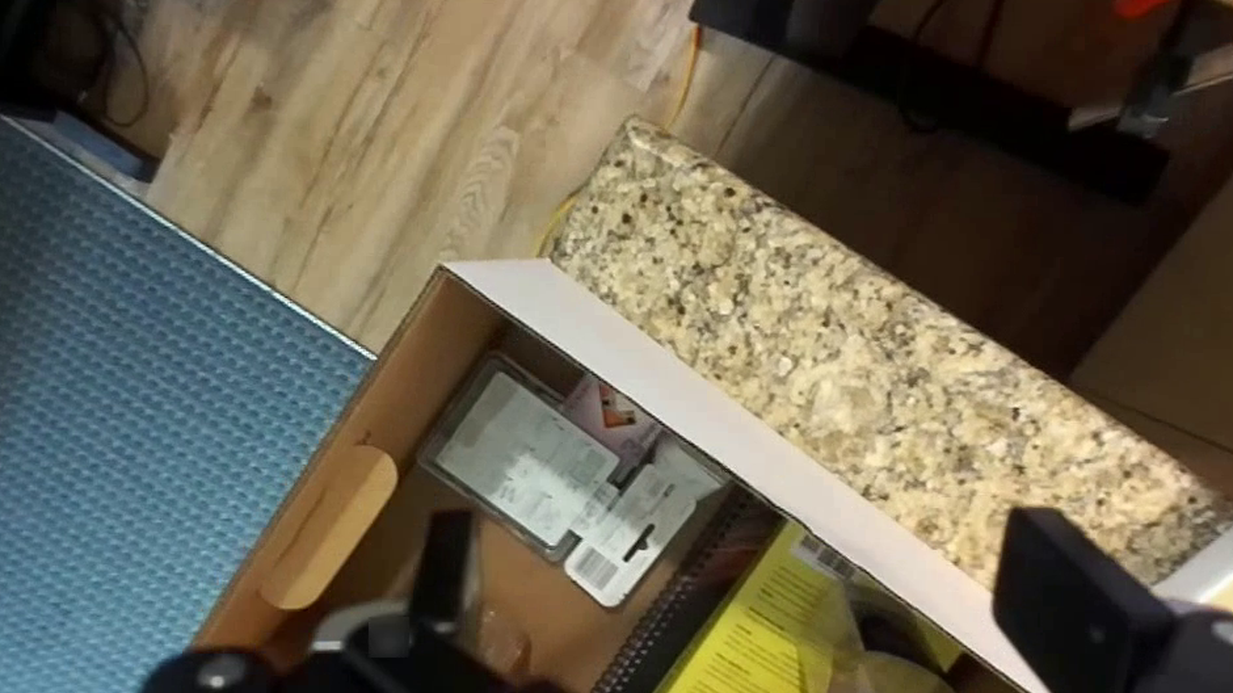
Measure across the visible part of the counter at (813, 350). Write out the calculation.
Real size ≈ 46.3 cm
Opposite edges: (576, 196), (1163, 577)
Size in the image = √((1163 - 576)² + (577 - 196)²) = 700 px
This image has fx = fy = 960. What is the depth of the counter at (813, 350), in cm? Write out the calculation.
Distance from the camera = focal length × real size / size in the image = 960 × 46.3 / 700 = 63.5 cm
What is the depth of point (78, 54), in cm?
155.7
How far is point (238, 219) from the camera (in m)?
1.587
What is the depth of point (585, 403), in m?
0.639
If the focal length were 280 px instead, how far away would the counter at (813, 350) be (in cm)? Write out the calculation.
Distance from the camera = focal length × real size / size in the image = 280 × 46.3 / 700 = 18.5 cm
